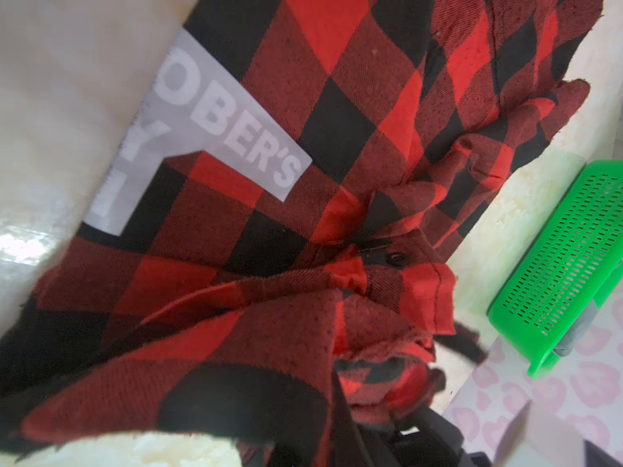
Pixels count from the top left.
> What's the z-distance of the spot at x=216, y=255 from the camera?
About 13.5 cm from the camera.
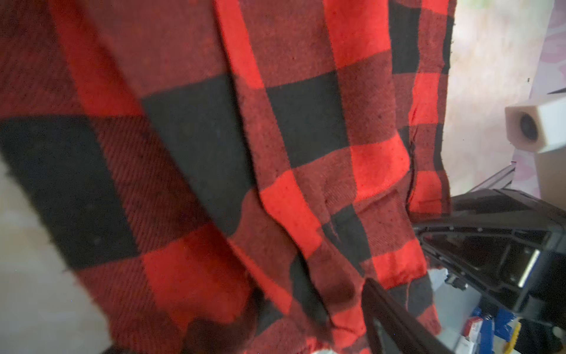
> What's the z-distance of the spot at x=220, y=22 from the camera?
About 6.7 cm from the camera.
